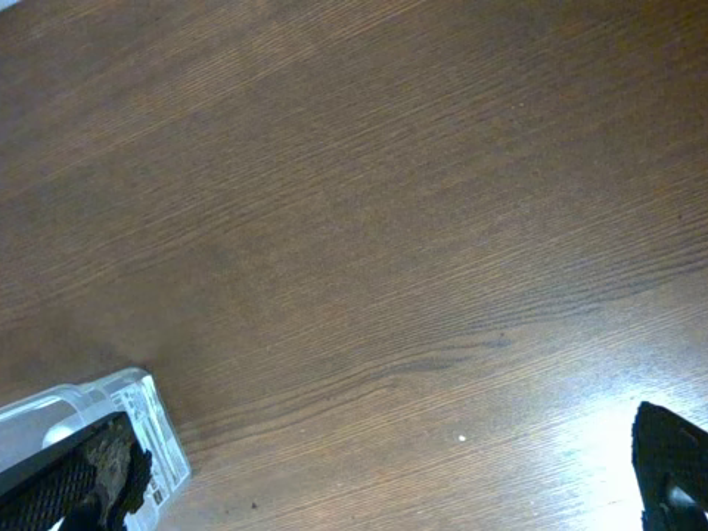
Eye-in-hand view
camera distance the spot at pixel <77, 264> minus the spot at pixel <114, 391> = 6.4 centimeters
measured depth of the spot at pixel <213, 39> = 39.4 centimeters
sensor-to-spot at pixel <217, 360> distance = 40.8 centimeters
